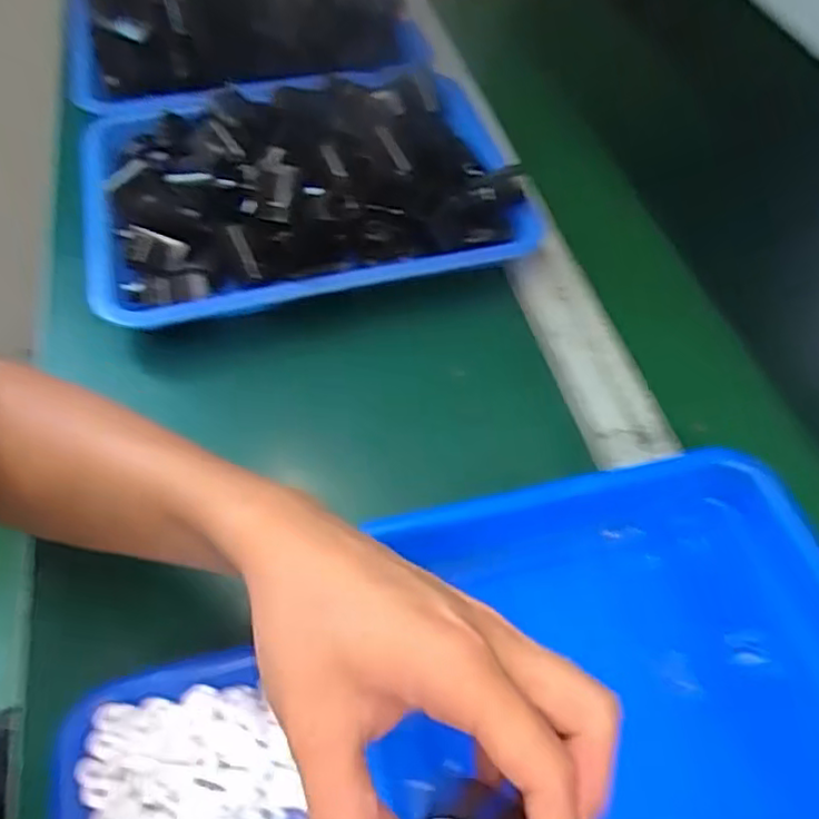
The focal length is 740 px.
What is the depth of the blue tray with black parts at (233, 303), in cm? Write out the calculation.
Edge pixels: (83, 259), (531, 203)
Physical span ≈ 35.6 cm
Apparent span = sqrt((531 - 83)^2 + (259 - 203)^2) = 451 px
Depth = focal length * physical span / apparent span = 740 * 35.6 / 451 = 58.4 cm
